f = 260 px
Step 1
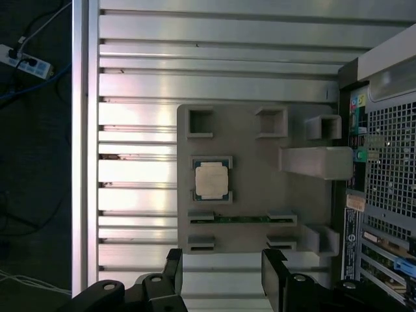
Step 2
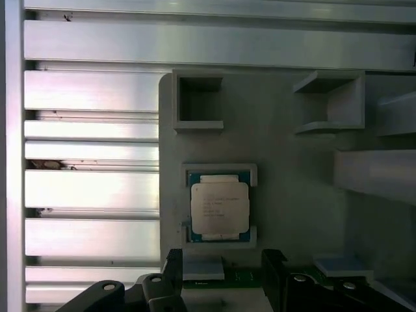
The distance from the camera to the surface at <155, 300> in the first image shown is 8.4 cm.
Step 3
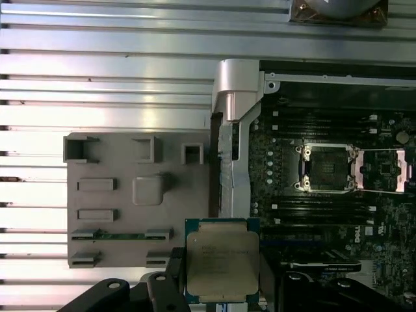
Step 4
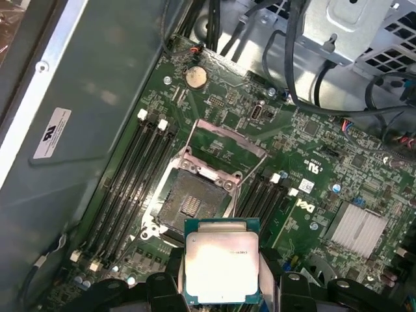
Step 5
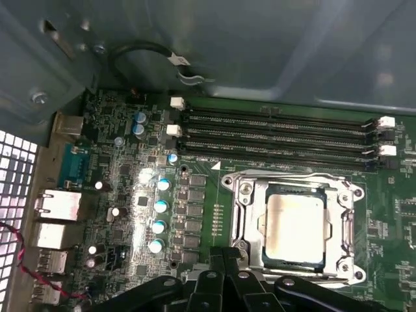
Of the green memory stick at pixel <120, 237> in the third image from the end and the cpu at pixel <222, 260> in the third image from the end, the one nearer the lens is the cpu.
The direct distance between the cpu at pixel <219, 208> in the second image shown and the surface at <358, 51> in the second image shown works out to 17.2 cm.
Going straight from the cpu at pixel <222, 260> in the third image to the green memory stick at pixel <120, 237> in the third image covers 28.0 cm.
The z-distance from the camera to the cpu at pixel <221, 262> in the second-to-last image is 14.8 cm.
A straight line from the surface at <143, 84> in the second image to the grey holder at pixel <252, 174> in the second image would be 11.2 cm long.
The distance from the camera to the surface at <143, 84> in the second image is 20.7 cm.
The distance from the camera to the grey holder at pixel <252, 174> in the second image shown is 19.4 cm.
